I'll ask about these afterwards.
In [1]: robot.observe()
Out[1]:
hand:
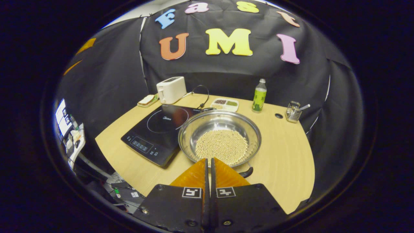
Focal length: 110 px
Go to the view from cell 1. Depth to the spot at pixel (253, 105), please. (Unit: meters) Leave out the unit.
0.559
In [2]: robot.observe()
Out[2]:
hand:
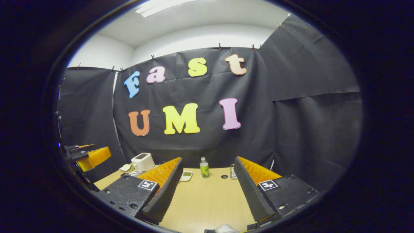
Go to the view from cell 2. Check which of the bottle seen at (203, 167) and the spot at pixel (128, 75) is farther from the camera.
spot at pixel (128, 75)
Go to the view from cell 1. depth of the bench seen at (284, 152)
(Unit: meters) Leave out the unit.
0.310
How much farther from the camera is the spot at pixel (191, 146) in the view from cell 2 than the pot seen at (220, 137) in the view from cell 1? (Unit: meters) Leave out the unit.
0.566
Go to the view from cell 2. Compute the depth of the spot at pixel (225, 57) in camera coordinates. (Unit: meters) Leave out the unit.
0.957
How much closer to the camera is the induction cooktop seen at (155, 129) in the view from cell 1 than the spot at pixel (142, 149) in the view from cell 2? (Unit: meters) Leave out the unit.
0.557
